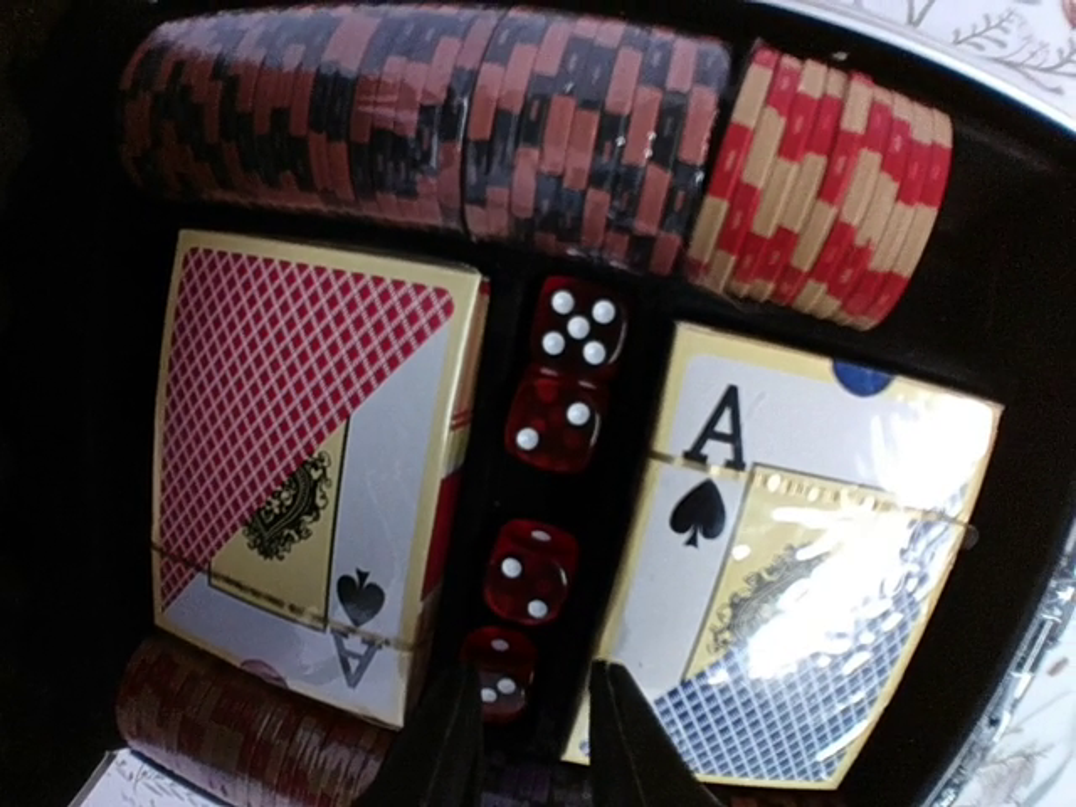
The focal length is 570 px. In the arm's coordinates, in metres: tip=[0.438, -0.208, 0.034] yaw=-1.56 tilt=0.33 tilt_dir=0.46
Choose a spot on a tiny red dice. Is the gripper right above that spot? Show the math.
Tiny red dice: at (501, 654)
Where the gripper would land: (544, 652)
Error right in the image ≈ -0.009 m
Error up in the image ≈ -0.002 m
Image right, in the arm's axes = (cos(yaw), sin(yaw)) = (cos(-1.56), sin(-1.56)) = (0.011, -1.000)
Image up, in the arm's axes = (-sin(yaw), cos(yaw)) = (1.000, 0.011)
Move = error right · image right + error up · image up = -0.009 · (0.011, -1.000) + (-0.002) · (1.000, 0.011) = (-0.002, 0.009) m
Goal = tip + move = (0.438, -0.208) + (-0.002, 0.009) = (0.436, -0.199) m
Length of the move = √((-0.002)² + 0.009²) = 0.009 m
Lined up (within 0.02 m)? 0.009 < 0.02, so yes
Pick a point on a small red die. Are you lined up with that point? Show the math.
Small red die: at (580, 323)
Where the gripper would land: (544, 652)
Error right in the image ≈ 0.007 m
Error up in the image ≈ 0.063 m
Image right, in the arm's axes = (cos(yaw), sin(yaw)) = (cos(-1.56), sin(-1.56)) = (0.011, -1.000)
Image up, in the arm's axes = (-sin(yaw), cos(yaw)) = (1.000, 0.011)
Move = error right · image right + error up · image up = 0.007 · (0.011, -1.000) + 0.063 · (1.000, 0.011) = (0.063, -0.006) m
Goal = tip + move = (0.438, -0.208) + (0.063, -0.006) = (0.501, -0.214) m
Length of the move = √(0.063² + (-0.006)²) = 0.063 m
Lined up (within 0.02 m)? 0.063 ≥ 0.02, so no
